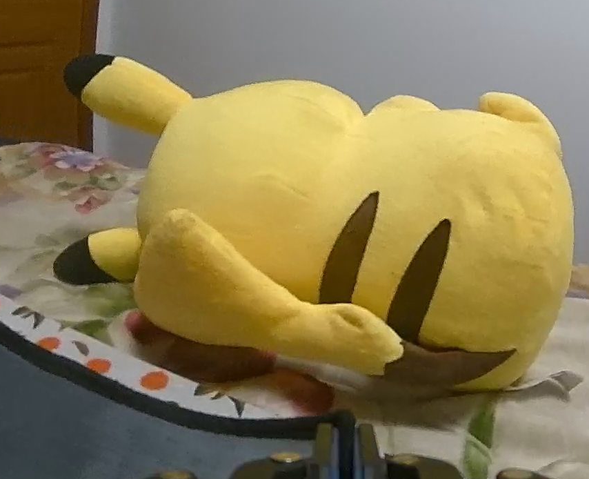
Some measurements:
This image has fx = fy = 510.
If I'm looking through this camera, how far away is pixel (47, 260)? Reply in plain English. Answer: About 57 cm from the camera.
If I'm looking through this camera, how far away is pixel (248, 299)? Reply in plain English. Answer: About 34 cm from the camera.
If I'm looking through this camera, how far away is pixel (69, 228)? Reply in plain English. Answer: About 65 cm from the camera.
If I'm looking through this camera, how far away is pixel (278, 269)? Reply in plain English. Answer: About 39 cm from the camera.
